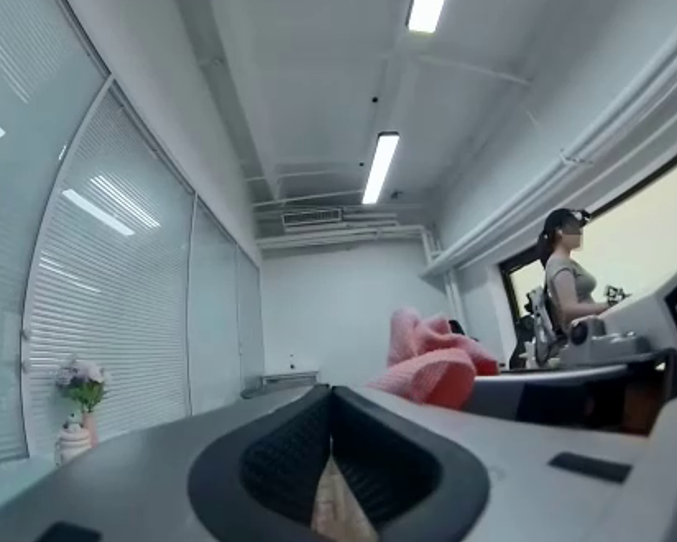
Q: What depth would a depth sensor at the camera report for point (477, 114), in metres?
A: Approximately 2.52 metres
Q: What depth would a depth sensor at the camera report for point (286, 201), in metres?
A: Approximately 3.65 metres
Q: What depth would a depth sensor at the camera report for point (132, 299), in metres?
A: Approximately 1.02 metres
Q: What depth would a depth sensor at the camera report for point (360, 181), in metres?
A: Approximately 3.74 metres
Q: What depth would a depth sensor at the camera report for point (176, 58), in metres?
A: Approximately 1.37 metres
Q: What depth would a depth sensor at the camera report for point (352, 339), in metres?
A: Approximately 3.76 metres
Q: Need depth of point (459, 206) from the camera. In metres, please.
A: Approximately 3.55 metres
